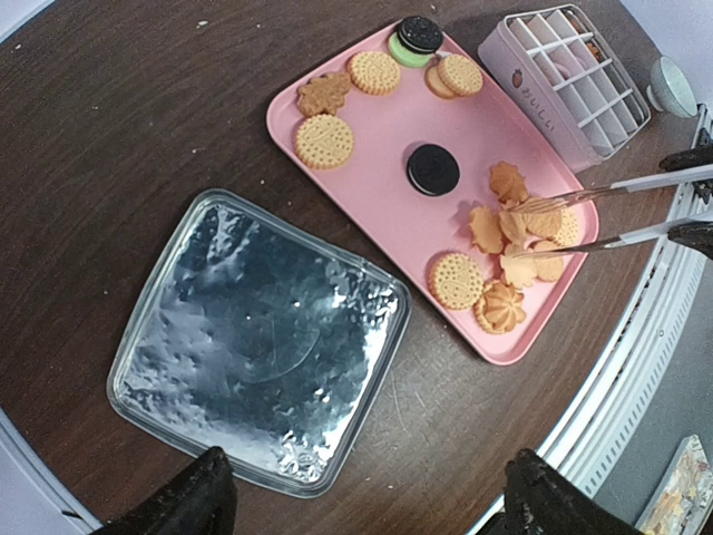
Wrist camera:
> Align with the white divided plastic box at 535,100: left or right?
right
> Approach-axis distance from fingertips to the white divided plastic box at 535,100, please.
0.316m
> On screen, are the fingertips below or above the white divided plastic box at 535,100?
below
